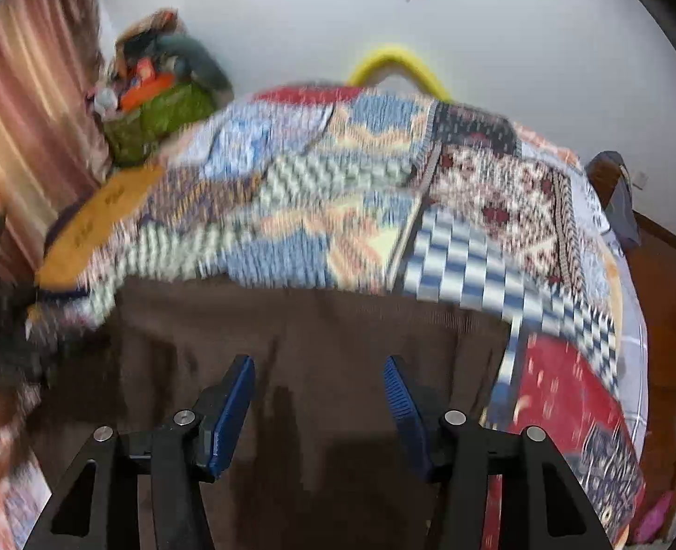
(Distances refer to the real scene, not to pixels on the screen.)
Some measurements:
How much distance lies between the point at column 368, row 459 and the point at column 348, row 391, point to point? Use a full sentence.
The direct distance between the point at column 368, row 459 and the point at column 348, row 391 works out to 3.9 cm.
How far is the point at column 256, row 139 away from the point at column 448, row 429? Use a full sentence.
The distance separating the point at column 256, row 139 and the point at column 448, row 429 is roughly 49.1 cm.
Which of these two is further from the camera: the point at column 448, row 429, the point at column 117, row 148? Use a full sentence.
Of the point at column 448, row 429 and the point at column 117, row 148, the one sitting further away is the point at column 117, row 148.
I'd like the distance from the camera to the point at column 256, row 139. Use a full sentence.
Along the camera's viewing axis, the point at column 256, row 139 is 44.0 cm out.
Compute the depth of the point at column 310, row 461 in camera coordinates. Use a full sentence.
The camera's distance to the point at column 310, row 461 comes out to 12.7 cm.
Looking at this photo, is the point at column 348, row 391 farther from the camera than the point at column 368, row 459?
yes
I'd like the distance from the camera to the point at column 526, row 347. Use a full sentence.
In camera coordinates, the point at column 526, row 347 has a depth of 14.4 cm.
